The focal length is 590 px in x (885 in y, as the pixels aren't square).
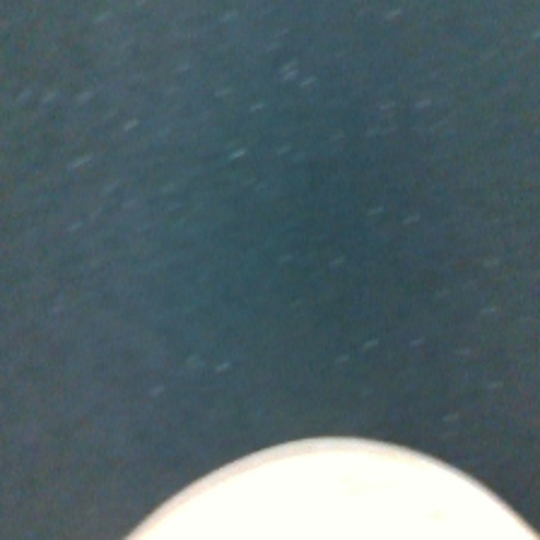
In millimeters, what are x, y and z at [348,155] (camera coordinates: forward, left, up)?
(108, -13, 14)

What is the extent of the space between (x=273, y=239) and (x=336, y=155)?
1.5 centimetres

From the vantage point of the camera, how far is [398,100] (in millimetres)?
108

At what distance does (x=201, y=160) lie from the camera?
4.19 inches

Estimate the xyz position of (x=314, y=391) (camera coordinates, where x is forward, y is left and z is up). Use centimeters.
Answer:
(10.9, -0.7, -1.5)

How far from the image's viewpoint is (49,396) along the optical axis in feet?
0.349

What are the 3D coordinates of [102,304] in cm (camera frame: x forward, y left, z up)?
(10.6, 3.2, -0.4)

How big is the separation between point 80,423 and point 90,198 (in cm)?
2.7

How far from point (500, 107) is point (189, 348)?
0.064 metres

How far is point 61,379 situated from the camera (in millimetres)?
106

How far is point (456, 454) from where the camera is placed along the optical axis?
112mm

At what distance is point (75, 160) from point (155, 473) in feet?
0.131

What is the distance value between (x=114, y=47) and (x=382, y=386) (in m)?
0.063

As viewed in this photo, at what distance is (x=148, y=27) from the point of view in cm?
10.5

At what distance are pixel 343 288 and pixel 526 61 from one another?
4.3 centimetres

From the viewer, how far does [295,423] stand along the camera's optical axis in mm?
109

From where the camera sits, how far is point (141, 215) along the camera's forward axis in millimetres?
106

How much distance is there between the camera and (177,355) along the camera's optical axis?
10.8 centimetres
